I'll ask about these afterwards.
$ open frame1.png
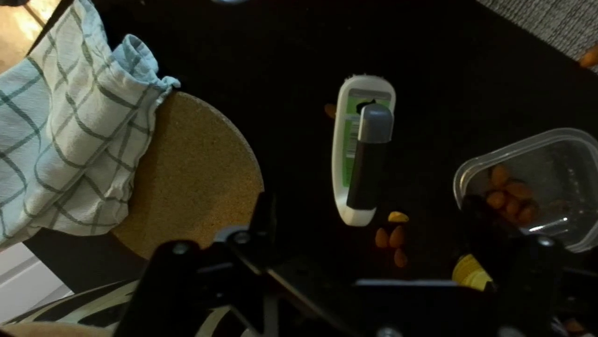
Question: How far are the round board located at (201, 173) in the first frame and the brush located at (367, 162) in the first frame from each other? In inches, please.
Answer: ~6.4 inches.

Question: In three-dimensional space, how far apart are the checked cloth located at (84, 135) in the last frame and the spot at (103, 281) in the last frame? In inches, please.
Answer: ~8.0 inches.

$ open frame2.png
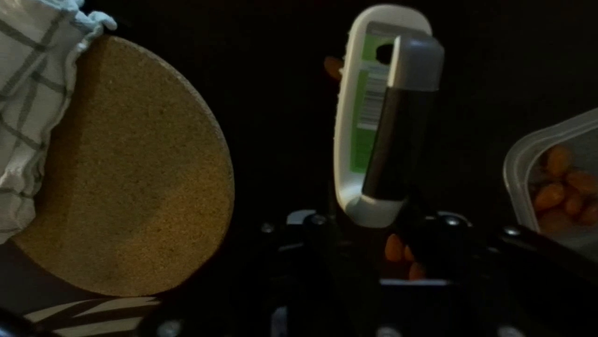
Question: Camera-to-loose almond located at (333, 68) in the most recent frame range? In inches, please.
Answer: ~7.6 inches.

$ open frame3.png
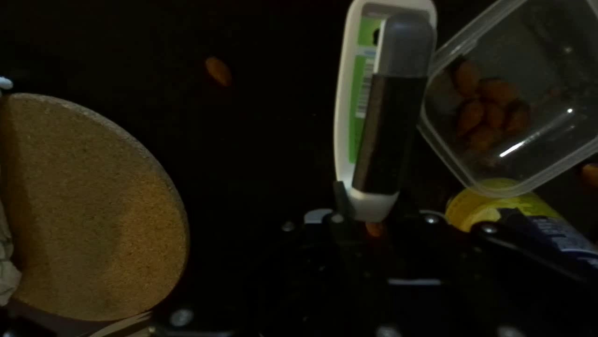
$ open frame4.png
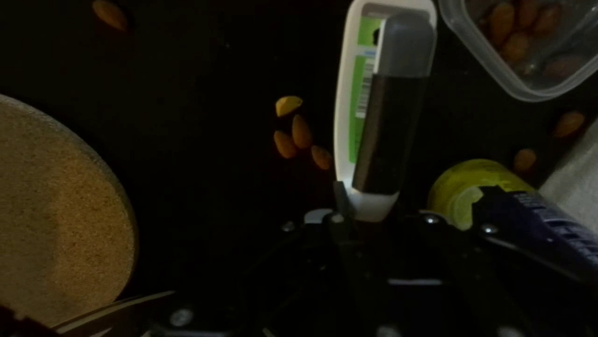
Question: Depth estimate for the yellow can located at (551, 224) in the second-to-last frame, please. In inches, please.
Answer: ~6.4 inches.

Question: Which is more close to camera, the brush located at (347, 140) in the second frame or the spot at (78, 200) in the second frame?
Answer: The brush located at (347, 140) in the second frame.

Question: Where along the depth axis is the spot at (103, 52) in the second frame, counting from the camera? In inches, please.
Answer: ~7.9 inches.

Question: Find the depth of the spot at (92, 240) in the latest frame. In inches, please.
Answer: ~8.9 inches.

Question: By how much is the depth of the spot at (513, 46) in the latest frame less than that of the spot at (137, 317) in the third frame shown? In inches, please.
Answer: 2.4 inches.

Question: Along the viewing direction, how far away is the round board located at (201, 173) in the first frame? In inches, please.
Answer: ~12.0 inches.

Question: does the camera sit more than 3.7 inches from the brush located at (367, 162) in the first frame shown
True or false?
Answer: True.

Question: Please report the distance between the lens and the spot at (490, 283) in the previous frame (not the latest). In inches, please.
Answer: ~3.5 inches.

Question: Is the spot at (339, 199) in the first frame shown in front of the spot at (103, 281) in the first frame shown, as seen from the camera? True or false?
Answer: True.

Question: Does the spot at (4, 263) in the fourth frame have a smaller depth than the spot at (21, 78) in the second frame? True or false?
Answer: False.

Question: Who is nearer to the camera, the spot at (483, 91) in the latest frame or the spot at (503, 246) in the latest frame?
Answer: The spot at (503, 246) in the latest frame.

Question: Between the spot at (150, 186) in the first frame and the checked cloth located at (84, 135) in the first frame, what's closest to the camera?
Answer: The checked cloth located at (84, 135) in the first frame.

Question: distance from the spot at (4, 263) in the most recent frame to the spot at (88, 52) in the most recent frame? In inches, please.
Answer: ~6.2 inches.

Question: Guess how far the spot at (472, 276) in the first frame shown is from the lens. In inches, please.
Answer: ~10.2 inches.

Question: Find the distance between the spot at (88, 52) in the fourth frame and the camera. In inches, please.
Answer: ~7.3 inches.

